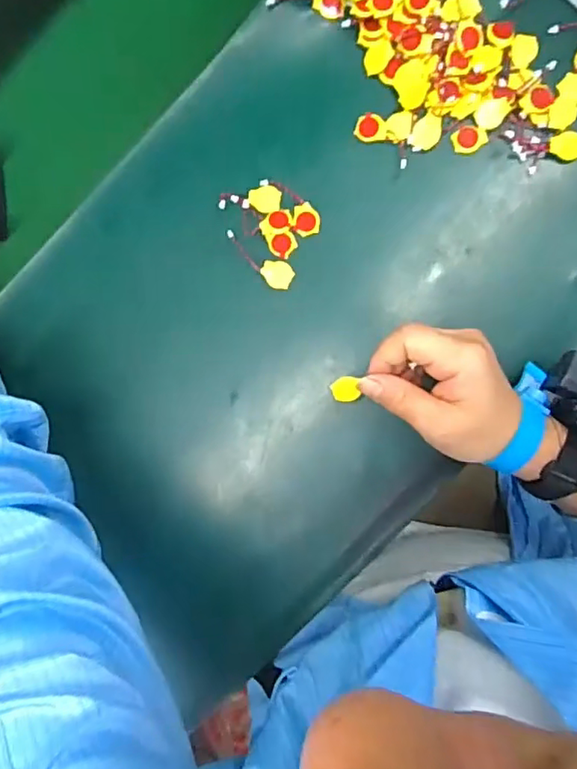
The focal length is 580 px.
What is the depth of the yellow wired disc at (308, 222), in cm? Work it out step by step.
Endpoints: (306, 201), (306, 237)
Actual size ≈ 2.7 cm
Apparent size = 237 - 201 = 36 px
Distance = focal length × actual size / apparent size = 580 × 2.7 / 36 = 43.5 cm
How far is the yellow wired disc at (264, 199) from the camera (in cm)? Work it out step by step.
Endpoints: (247, 199), (281, 199)
Actual size ≈ 2.5 cm
Apparent size = 281 - 247 = 34 px
Distance = focal length × actual size / apparent size = 580 × 2.5 / 34 = 42.6 cm
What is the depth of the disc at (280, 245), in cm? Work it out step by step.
Endpoints: (292, 232), (272, 253)
Actual size ≈ 2.2 cm
Apparent size = √((292 - 272)² + (253 - 232)²) = 29 px
Distance = focal length × actual size / apparent size = 580 × 2.2 / 29 = 44.0 cm
